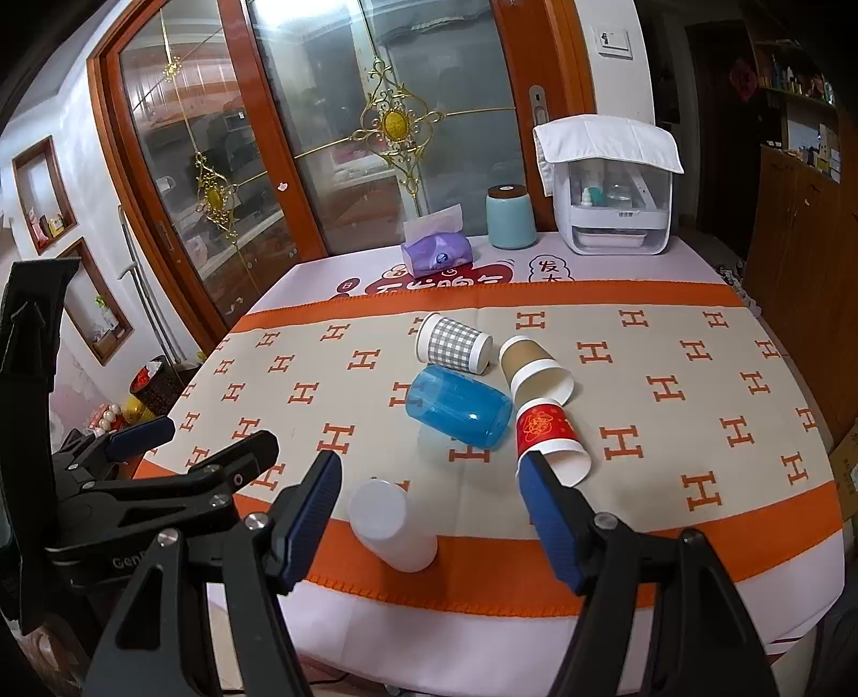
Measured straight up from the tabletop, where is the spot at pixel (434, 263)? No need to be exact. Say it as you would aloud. twenty-six millimetres
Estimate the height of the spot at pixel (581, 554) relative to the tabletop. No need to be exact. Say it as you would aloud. two hundred twenty-one millimetres
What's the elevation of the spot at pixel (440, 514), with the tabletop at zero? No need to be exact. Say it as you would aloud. zero millimetres
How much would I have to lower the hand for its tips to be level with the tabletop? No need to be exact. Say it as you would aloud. one hundred ninety-eight millimetres
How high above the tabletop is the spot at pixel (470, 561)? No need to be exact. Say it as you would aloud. zero millimetres
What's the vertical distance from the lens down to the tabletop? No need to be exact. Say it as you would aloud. three hundred eleven millimetres
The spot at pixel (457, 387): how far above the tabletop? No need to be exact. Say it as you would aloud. fifty-six millimetres
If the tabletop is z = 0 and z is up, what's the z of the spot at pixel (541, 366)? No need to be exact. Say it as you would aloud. sixty-seven millimetres
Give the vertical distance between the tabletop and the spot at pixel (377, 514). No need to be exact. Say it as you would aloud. eighty-nine millimetres
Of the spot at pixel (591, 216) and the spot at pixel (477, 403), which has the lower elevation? the spot at pixel (477, 403)
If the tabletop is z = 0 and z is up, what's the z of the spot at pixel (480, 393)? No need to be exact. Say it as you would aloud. fifty-four millimetres
